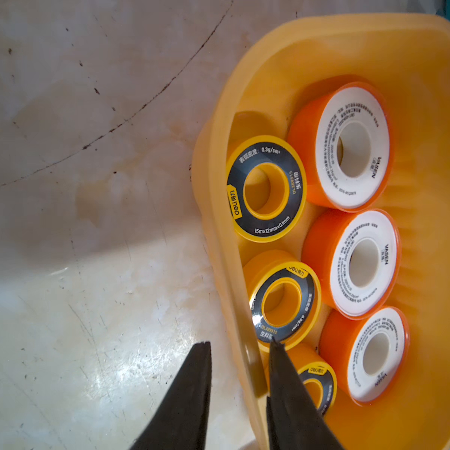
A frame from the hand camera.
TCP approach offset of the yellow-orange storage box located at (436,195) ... 3.6 inches
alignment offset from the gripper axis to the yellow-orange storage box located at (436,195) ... Right: 5.2 inches and up: 1.0 inches
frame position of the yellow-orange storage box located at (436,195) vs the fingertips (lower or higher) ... Higher
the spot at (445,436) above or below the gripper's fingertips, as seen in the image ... Below
